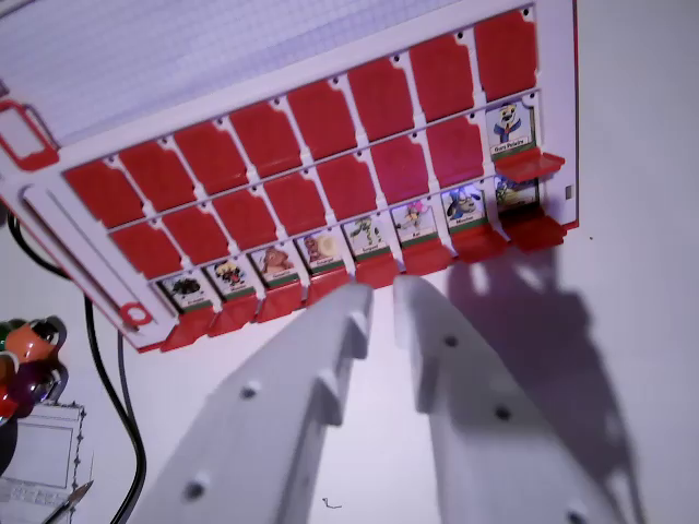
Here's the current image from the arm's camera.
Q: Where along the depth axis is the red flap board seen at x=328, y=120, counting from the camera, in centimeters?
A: 19.2
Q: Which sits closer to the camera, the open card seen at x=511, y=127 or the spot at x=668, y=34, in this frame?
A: open card seen at x=511, y=127
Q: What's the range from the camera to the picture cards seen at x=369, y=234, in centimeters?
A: 23.8
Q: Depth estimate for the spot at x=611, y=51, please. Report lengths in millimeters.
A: 258
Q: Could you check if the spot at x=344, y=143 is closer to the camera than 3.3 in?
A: no
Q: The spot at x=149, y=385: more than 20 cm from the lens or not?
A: yes
